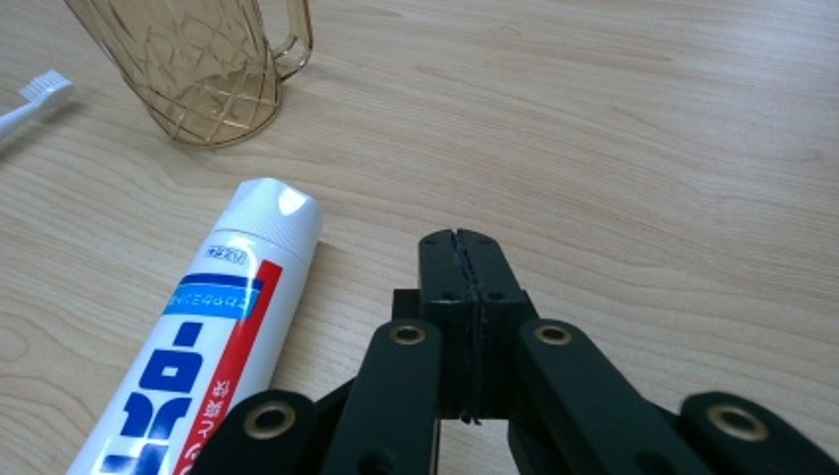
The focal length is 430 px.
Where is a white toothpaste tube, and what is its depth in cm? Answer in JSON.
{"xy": [204, 361], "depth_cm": 13.0}
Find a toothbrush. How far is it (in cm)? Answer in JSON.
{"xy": [48, 90], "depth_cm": 25.0}
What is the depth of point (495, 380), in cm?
8.0
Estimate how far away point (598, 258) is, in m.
0.179
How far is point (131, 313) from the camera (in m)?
0.176
